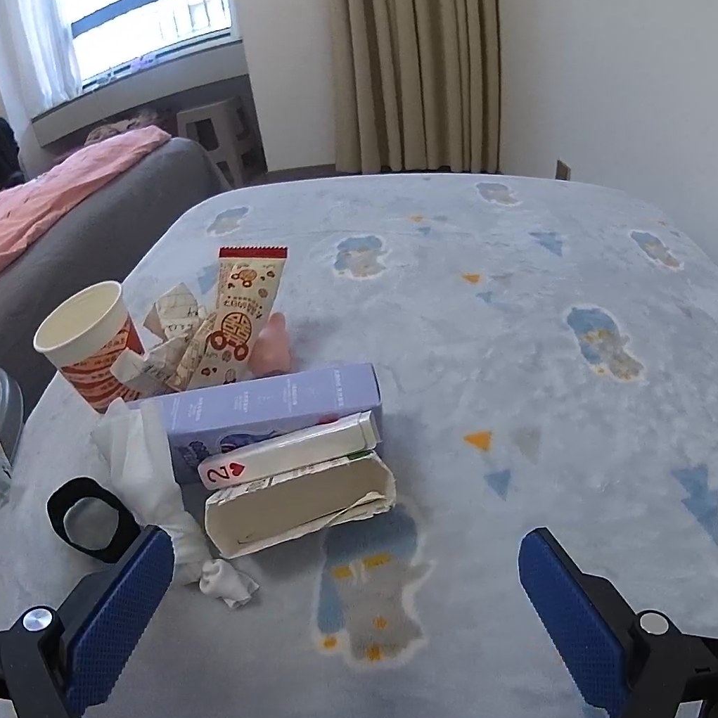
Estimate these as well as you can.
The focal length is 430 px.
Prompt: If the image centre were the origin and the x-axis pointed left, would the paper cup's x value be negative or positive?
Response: positive

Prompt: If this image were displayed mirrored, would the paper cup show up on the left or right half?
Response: right

